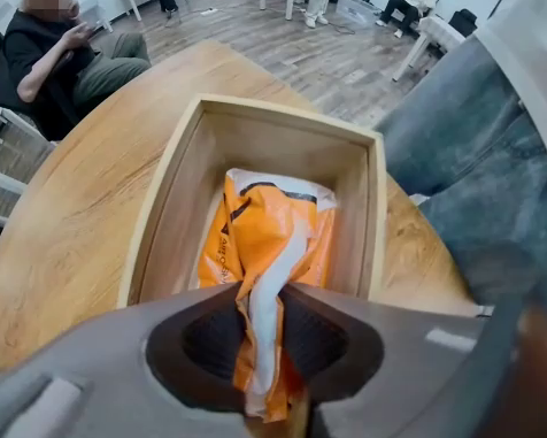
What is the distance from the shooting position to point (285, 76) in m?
1.122

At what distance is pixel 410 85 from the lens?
4.246 feet

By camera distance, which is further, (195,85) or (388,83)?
(388,83)

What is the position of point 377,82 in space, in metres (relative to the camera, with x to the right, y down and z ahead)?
(1.012, -1.268, 1.222)

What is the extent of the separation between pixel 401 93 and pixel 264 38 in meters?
1.488

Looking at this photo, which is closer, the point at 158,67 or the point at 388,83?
the point at 158,67

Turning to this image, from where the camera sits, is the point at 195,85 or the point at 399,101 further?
the point at 399,101

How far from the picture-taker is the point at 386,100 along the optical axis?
3.881 ft

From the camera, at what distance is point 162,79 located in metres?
0.176

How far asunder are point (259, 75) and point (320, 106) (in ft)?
3.781

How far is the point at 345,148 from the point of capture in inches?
4.21

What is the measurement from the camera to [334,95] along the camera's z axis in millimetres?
1125

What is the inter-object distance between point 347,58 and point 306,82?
2.403 ft

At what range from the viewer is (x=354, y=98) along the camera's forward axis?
114.1 cm

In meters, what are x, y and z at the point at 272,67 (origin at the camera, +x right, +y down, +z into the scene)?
(0.006, -1.255, 1.134)

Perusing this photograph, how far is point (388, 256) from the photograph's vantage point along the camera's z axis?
0.165 metres

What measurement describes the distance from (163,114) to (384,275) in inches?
12.21

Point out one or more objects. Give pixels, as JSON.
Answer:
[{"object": "wooden table", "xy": [60, 246]}, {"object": "person", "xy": [64, 39]}, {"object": "open wooden container", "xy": [166, 208]}, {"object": "orange packet", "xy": [269, 235]}]
